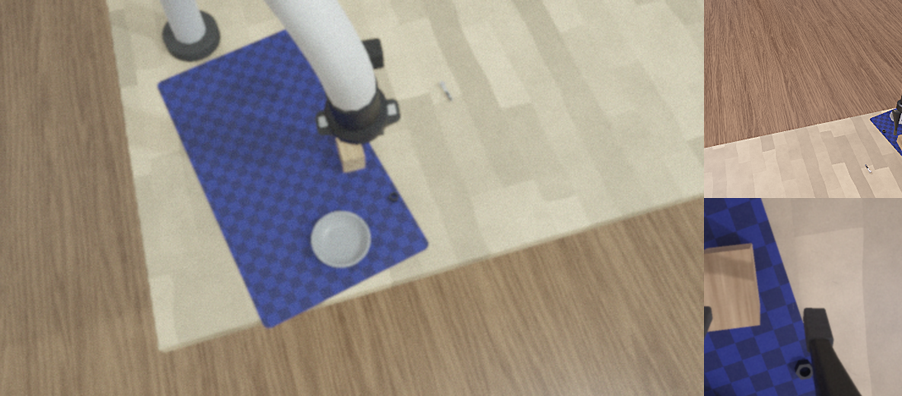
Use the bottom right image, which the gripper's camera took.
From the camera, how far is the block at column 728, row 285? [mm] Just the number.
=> 127
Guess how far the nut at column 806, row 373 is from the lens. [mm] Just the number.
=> 193
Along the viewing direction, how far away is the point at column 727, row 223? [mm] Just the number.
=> 151
